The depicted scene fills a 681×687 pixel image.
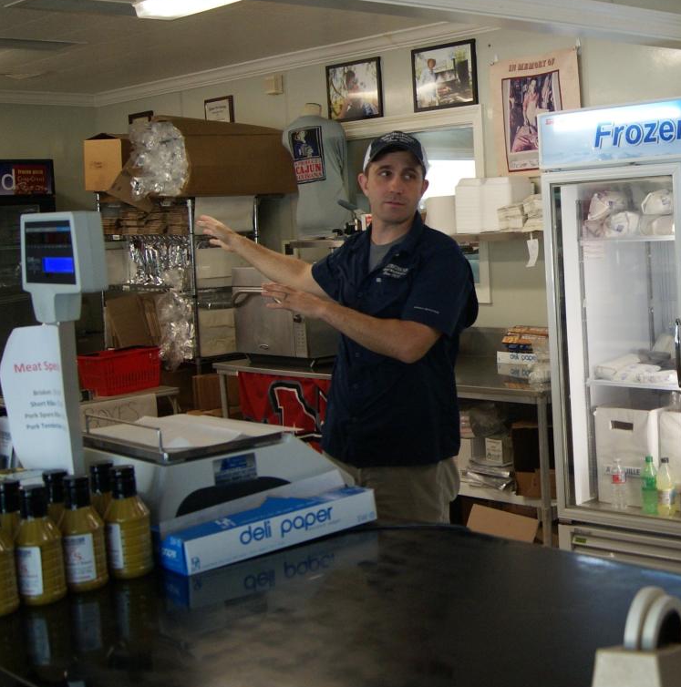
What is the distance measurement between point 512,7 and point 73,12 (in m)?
2.87

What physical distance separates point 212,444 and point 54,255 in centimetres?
50

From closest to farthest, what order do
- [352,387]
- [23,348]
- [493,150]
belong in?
1. [23,348]
2. [352,387]
3. [493,150]

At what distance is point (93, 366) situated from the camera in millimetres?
6170

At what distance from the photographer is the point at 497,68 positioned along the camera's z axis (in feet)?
19.5

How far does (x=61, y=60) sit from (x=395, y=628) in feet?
19.9

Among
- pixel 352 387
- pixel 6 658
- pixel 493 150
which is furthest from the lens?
pixel 493 150

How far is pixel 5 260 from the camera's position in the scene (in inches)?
332

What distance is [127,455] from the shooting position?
224cm

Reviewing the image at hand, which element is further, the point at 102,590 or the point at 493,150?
the point at 493,150

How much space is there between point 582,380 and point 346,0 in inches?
92.7

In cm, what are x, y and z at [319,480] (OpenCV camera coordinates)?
(-5, 30, 237)

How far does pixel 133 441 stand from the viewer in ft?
7.47

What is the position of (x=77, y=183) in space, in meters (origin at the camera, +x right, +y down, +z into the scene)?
(-2.21, -1.34, 8.97)

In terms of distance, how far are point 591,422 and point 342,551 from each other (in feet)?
9.21

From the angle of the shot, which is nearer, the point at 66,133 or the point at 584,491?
the point at 584,491

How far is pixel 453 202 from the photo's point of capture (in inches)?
231

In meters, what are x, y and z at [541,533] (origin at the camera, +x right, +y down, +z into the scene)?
(0.97, 0.92, 5.25)

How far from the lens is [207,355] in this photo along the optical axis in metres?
7.01

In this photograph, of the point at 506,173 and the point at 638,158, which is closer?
the point at 638,158

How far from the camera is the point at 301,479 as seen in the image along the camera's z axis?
7.73 ft

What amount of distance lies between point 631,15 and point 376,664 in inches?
116

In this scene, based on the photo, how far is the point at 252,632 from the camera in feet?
5.76
